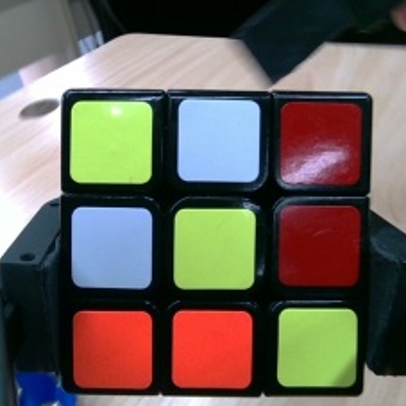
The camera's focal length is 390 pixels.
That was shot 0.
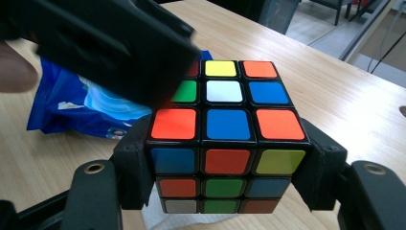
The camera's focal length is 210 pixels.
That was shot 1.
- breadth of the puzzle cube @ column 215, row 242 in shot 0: 62 millimetres.
